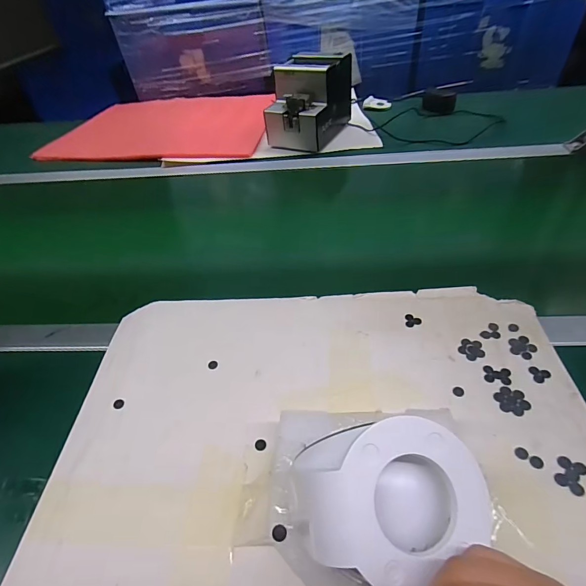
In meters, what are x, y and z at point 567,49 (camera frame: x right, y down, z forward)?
(0.737, -0.654, 0.974)

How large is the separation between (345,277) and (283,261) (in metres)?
0.231

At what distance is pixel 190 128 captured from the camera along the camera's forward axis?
0.934 meters

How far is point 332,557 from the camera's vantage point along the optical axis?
0.187 m

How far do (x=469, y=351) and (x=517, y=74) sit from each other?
102.3 cm

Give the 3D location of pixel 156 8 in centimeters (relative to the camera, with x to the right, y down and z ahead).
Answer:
(-35.4, -73.8, 93.9)

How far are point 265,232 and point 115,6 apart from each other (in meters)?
0.720

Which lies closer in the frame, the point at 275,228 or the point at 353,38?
the point at 353,38

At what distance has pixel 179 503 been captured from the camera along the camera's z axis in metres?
0.308

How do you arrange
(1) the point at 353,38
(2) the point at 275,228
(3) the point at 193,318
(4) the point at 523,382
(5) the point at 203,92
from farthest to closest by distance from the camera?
(2) the point at 275,228 > (5) the point at 203,92 > (1) the point at 353,38 > (3) the point at 193,318 > (4) the point at 523,382

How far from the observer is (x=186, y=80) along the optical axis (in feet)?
3.481

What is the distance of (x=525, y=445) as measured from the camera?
1.044ft

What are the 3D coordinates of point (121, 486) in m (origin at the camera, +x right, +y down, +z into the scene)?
(-0.151, 0.171, 0.320)

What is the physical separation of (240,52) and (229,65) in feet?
0.163

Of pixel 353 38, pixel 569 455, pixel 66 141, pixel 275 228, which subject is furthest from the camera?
pixel 275 228

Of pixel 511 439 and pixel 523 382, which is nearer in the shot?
pixel 511 439

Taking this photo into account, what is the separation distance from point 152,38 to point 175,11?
9.2 centimetres

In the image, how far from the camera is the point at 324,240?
4.144 ft

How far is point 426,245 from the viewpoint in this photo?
131.3 centimetres

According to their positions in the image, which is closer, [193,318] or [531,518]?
[531,518]

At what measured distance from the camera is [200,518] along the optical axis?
298mm

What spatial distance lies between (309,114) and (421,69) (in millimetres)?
517

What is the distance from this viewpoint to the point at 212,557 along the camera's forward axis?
0.277 meters
